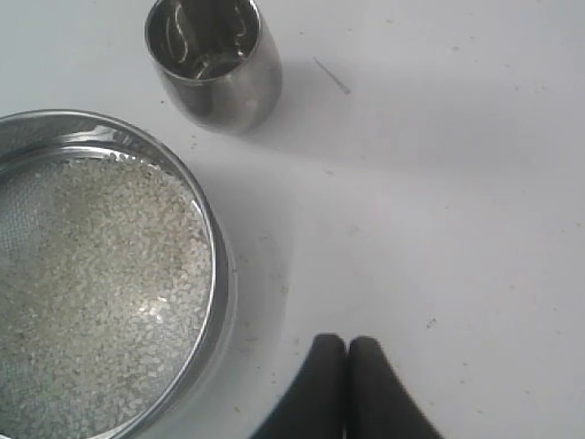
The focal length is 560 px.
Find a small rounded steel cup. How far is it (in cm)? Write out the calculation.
Location: (213, 57)
Opposite edges: (154, 67), (281, 67)
Span in the image = 281 - 154 = 127 px
True span: about 8.7 cm
Depth = focal length * true span / span in the image = 560 * 8.7 / 127 = 38.4 cm
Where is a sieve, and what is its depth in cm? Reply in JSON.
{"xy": [221, 287], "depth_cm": 36.4}
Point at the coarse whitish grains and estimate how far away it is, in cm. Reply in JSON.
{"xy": [78, 298], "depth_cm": 38.7}
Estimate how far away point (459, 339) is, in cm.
36.7
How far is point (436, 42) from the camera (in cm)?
43.4
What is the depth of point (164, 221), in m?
0.40
